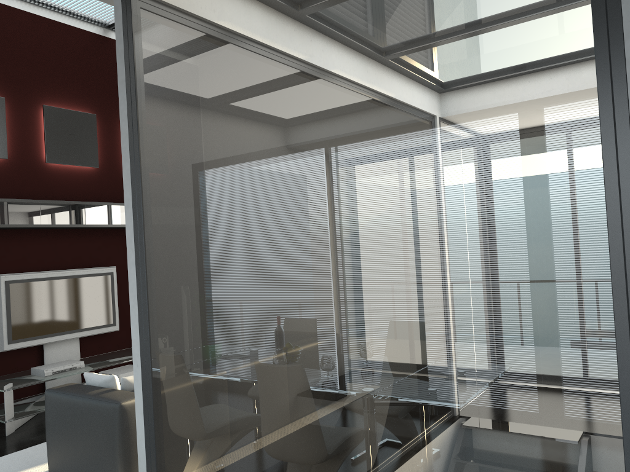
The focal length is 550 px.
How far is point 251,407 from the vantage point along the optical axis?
1855mm

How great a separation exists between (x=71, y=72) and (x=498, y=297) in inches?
264

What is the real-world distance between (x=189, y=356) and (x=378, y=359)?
80 cm

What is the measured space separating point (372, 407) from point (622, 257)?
2.56 ft

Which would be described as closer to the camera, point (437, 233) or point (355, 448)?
point (437, 233)

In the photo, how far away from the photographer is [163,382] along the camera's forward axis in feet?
6.94

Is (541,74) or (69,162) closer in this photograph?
(541,74)

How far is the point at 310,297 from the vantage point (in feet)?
5.60

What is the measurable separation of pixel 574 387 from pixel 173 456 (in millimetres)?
1492

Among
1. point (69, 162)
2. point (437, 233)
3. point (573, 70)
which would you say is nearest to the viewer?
point (573, 70)

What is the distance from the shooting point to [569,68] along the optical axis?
1270mm

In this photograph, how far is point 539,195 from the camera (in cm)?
131

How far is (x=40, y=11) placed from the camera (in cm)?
643

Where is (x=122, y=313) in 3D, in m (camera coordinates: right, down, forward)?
(-2.49, 1.00, 7.08)

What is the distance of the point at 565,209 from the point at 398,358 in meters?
0.60

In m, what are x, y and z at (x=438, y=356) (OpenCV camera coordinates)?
(0.33, 0.32, 1.47)

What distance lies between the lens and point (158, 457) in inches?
84.3

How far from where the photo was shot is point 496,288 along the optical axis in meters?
1.38

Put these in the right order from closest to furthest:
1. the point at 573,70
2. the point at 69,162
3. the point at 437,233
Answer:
the point at 573,70
the point at 437,233
the point at 69,162

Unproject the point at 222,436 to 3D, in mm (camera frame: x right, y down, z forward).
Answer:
(-329, 711, 1938)

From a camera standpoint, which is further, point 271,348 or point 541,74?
point 271,348

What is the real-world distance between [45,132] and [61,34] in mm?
1280

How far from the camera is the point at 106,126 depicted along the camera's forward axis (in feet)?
23.1
